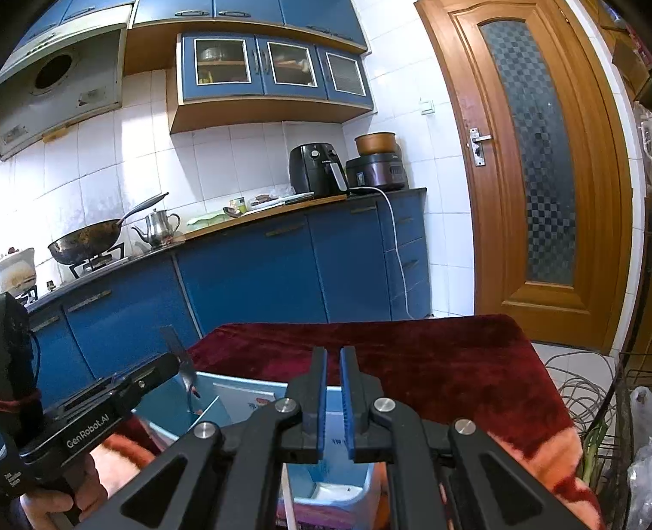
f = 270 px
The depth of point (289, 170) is 1.3 metres.
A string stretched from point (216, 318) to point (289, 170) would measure 0.8 metres.
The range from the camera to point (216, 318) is 0.7 metres.
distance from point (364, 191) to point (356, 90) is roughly 0.7 metres
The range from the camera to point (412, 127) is 1.3 metres.
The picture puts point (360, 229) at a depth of 1.1 metres.
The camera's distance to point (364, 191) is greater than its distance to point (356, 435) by 1.2 metres.
